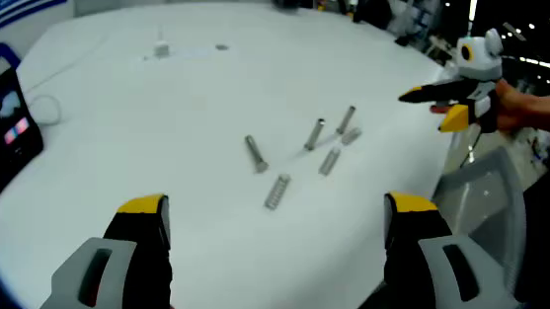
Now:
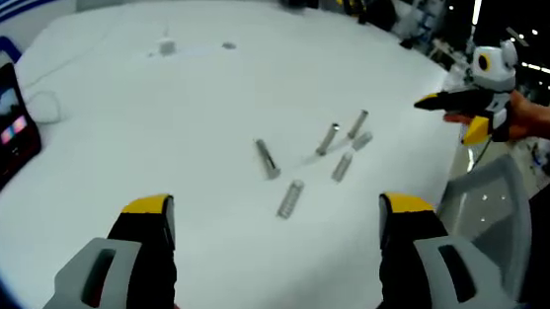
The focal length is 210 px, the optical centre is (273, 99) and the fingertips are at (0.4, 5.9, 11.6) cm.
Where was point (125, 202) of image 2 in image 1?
[122, 202]
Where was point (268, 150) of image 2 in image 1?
[256, 145]
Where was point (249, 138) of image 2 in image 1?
[239, 136]
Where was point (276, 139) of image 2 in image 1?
[265, 135]
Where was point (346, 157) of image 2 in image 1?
[333, 151]
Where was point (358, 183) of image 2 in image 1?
[347, 176]
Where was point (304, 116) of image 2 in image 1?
[293, 113]
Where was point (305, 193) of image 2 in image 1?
[292, 185]
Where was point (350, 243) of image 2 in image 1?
[339, 236]
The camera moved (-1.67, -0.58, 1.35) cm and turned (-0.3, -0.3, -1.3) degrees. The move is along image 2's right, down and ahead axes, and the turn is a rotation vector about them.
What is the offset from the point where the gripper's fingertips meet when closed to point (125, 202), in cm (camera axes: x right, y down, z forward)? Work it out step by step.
Same point in image 1: (122, 202)
Lens distortion: too large to triangulate
Estimated depth ≈ 17.1 cm
Right of the camera ≈ -16.6 cm
Down from the camera ≈ 11.6 cm
From the fingertips = (right, down, depth) - fingertips = (-16.6, 11.6, 17.1) - (0.4, 5.9, 11.6) = (-17.0, 5.7, 5.5) cm
Would the fingertips close on that exact spot? no
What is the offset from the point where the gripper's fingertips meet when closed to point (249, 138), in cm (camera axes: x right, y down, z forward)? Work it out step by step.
Same point in image 1: (239, 136)
Lens distortion: small
With the camera's turn undone = (239, 136) rotated by (0.3, 0.3, 1.3) degrees = (239, 134)
Shift in x = 239 - 249 = -10 px
Pixels from centre = 239 - 273 = -34 px
Depth = (focal length · move right - pixels from centre · move ahead) / shift = (210 · (-1.67) - (-34) · 1.35) / (-10) = (-350.7 - (-45.9)) / (-10) = -304.8 / (-10) = 30.5 cm
Right of the camera ≈ -3.6 cm
Down from the camera ≈ 5.8 cm
From the fingertips = (right, down, depth) - fingertips = (-3.6, 5.8, 30.5) - (0.4, 5.9, 11.6) = (-4.0, -0.1, 18.9) cm
Would the fingertips close on that exact spot? no
